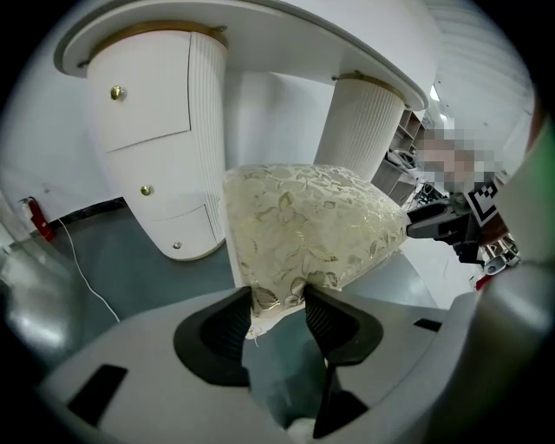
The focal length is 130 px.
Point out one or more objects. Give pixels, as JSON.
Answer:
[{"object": "dressing table", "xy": [259, 35]}]

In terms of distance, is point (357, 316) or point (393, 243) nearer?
point (357, 316)

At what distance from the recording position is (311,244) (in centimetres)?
10.7

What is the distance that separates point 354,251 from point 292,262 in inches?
2.26

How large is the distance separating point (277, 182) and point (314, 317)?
0.13m

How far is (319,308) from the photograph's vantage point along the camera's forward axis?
73mm

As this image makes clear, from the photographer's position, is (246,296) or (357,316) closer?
(357,316)

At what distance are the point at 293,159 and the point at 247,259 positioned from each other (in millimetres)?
867

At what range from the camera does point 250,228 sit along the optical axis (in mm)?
111

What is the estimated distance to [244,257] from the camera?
10.0 cm

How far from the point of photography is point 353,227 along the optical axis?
11.7 centimetres

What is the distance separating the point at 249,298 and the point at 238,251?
3.8 cm

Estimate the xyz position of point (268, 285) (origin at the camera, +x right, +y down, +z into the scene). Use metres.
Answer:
(-0.008, 0.048, 0.093)

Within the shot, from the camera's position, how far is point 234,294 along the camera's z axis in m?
0.08

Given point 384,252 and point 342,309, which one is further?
point 384,252

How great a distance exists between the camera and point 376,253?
0.11 meters

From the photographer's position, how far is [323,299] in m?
0.07

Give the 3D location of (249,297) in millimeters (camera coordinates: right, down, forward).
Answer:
(-21, 54, 86)
